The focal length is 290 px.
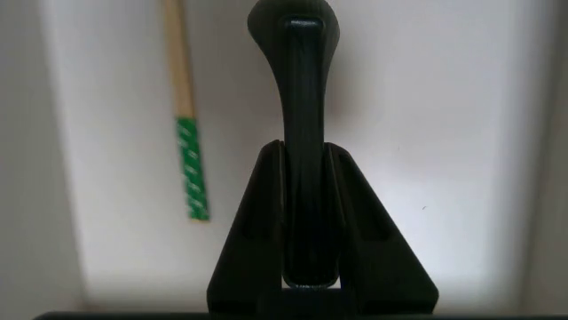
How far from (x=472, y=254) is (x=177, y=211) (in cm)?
21.7

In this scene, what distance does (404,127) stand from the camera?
19.3 centimetres

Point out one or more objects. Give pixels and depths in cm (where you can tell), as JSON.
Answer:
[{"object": "chopsticks", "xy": [185, 133], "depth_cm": 20.7}, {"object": "slim black utensil", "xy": [302, 53]}]

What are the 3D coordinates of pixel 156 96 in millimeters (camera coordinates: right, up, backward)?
(-89, 45, -204)

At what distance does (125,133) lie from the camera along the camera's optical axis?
21.1 centimetres

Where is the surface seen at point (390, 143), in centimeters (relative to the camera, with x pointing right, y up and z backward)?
(7.3, 1.1, -19.6)

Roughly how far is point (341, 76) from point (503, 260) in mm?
170

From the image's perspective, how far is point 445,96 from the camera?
185 millimetres

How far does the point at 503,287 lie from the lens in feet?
0.661

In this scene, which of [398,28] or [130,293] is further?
[130,293]

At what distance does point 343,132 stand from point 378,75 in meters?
0.043

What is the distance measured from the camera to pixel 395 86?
188 mm

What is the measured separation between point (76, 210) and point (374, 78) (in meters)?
0.239

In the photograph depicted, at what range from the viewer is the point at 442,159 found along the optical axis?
193mm

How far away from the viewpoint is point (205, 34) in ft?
0.602

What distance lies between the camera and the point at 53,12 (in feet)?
0.643
